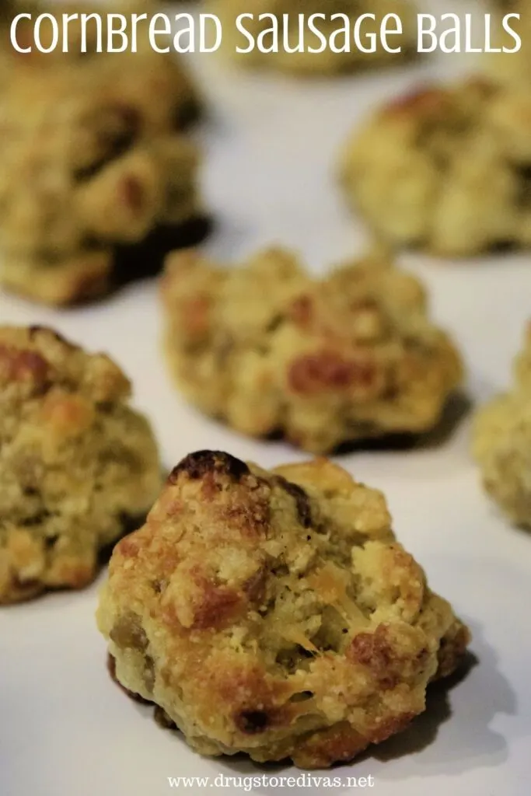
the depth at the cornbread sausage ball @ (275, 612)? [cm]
Approx. 16.8 cm.

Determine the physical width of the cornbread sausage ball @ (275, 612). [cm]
Approx. 4.0 cm.

